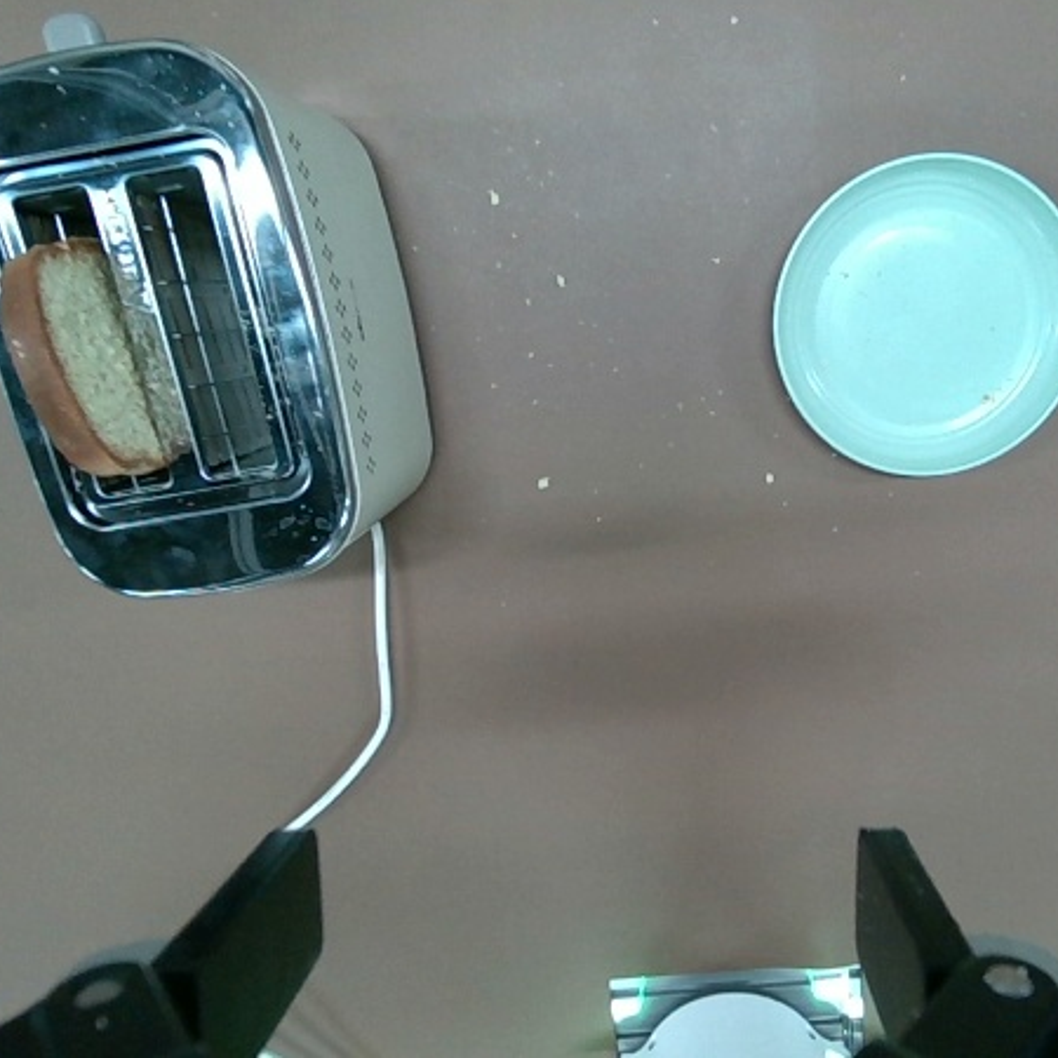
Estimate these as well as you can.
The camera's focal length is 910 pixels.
Q1. Imagine arms parked at each side of the frame. Which arm, left or right, would need to stretch more to reach the toaster?
A1. right

Q2. If the camera were level and pointing due south, would the toaster be toward the west or east?
A2. east

